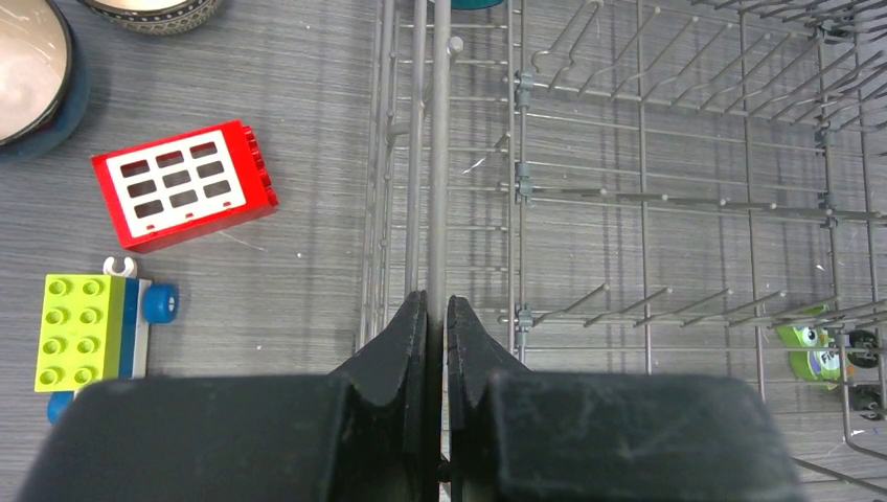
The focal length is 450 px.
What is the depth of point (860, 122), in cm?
47.0
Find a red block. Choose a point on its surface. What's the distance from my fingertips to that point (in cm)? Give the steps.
Where the fingertips would meet: at (435, 308), depth: about 14.9 cm
Red block: at (186, 183), depth: about 29.8 cm
Ahead = object depth - fingertip depth = 29.8 - 14.9 = 14.9 cm
Right of the fingertips: about -16.8 cm
Down from the fingertips: about -6.5 cm
Total distance = sqrt(ahead^2 + right^2 + down^2) = sqrt(14.9^2 + (-16.8)^2 + (-6.5)^2) = 23.4 cm
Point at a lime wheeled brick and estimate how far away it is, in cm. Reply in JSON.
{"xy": [78, 349], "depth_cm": 24.3}
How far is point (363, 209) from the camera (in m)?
0.356
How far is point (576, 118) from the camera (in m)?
0.405
